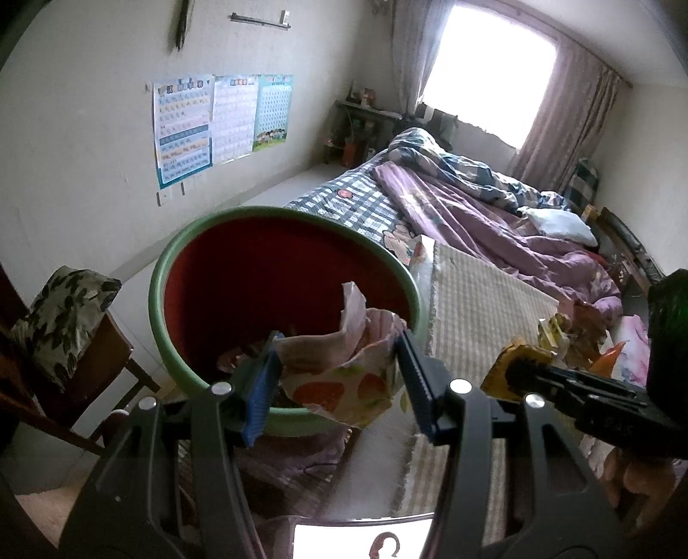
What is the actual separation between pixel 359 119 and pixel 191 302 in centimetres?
292.5

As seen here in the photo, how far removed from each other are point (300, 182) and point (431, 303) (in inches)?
87.75

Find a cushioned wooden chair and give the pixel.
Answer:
(72, 339)

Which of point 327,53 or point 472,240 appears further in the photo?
point 327,53

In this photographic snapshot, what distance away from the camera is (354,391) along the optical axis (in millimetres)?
103

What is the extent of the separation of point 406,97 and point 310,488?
3058 millimetres

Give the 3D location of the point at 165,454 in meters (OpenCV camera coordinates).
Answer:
(-0.051, 0.054, 0.049)

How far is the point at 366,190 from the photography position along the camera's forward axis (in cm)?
132.1

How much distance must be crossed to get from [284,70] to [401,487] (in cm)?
216.7

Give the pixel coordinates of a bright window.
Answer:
(486, 72)

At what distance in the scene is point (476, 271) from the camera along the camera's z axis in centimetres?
40.1

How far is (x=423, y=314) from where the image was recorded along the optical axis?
0.23 m

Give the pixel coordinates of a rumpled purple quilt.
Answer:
(481, 214)

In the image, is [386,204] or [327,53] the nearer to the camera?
[386,204]

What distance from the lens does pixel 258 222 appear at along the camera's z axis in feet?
0.97

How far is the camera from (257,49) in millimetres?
1168

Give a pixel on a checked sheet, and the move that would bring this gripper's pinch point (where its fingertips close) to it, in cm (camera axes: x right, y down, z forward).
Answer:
[356, 201], offset (6.4, -35.0, 107.3)

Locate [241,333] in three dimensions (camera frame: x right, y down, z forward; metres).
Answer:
(-0.146, 0.091, 0.356)

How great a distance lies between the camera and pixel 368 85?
96.88 inches

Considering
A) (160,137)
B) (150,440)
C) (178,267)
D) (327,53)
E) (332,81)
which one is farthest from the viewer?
(332,81)

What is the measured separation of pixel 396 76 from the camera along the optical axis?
2.23 metres

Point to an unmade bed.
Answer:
(452, 206)

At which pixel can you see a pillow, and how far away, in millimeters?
(563, 224), 1190 millimeters
